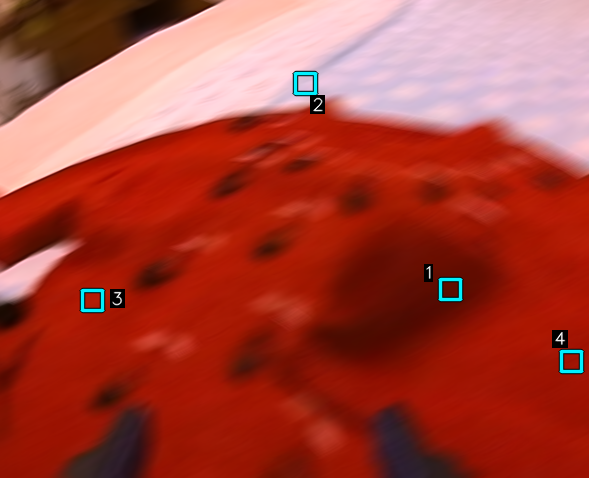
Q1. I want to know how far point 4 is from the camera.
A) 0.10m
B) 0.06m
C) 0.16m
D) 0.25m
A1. C

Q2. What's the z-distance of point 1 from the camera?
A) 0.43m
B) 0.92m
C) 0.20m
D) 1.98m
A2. C

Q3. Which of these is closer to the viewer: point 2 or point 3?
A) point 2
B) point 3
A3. B

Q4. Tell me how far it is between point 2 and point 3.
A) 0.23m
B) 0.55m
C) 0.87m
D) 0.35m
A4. D

